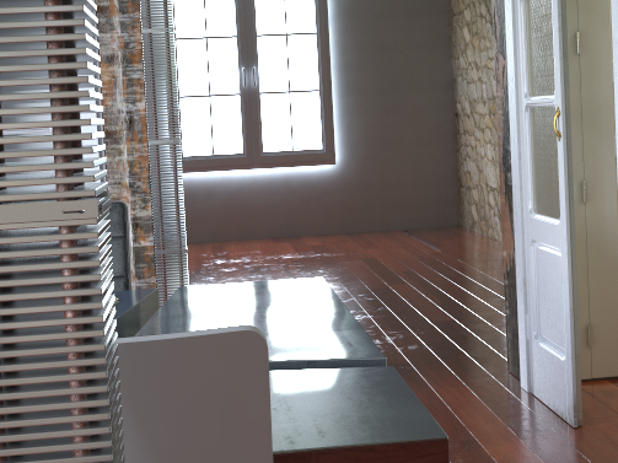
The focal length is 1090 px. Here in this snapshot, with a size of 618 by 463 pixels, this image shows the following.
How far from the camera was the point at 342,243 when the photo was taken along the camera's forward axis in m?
9.81

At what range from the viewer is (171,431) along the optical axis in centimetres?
124

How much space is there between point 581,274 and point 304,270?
394 cm

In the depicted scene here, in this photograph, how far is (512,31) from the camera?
4.24 metres

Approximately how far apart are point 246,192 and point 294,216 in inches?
20.7

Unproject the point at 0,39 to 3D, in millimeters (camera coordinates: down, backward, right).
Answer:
(-141, -797, -226)

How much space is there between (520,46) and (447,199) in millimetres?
6604

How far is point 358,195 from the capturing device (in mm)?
10663

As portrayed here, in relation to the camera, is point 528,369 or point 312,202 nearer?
point 528,369

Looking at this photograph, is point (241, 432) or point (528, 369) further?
point (528, 369)

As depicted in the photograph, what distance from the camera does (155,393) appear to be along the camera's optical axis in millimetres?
1219

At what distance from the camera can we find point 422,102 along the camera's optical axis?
10.6 meters

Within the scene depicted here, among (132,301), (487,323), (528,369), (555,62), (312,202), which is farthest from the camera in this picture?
(312,202)

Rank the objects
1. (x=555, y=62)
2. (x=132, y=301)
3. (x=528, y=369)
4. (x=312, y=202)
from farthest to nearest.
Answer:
1. (x=312, y=202)
2. (x=528, y=369)
3. (x=555, y=62)
4. (x=132, y=301)

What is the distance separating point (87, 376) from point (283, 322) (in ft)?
5.95

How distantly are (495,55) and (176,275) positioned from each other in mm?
1696

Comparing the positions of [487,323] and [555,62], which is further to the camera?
[487,323]

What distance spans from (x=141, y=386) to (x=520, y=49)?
10.7 ft

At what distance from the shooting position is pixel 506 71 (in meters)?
4.45

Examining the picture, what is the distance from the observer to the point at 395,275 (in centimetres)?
772

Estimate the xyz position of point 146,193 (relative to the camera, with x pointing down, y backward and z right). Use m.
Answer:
(-0.14, -3.94, -0.58)

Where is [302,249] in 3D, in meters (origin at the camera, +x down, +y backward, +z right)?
(0.16, -9.52, -0.05)

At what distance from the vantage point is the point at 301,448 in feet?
5.34
